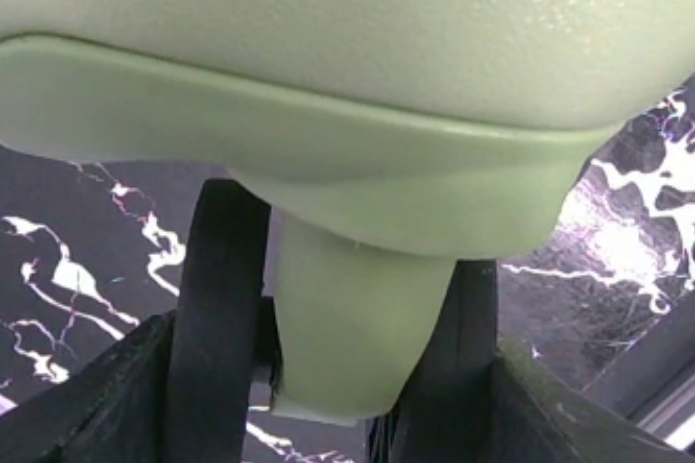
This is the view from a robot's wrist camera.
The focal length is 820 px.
**Find the left/right offset of the moulded stub at (351, 278) relative to the tips of the gripper.**
right by 0.2 inches

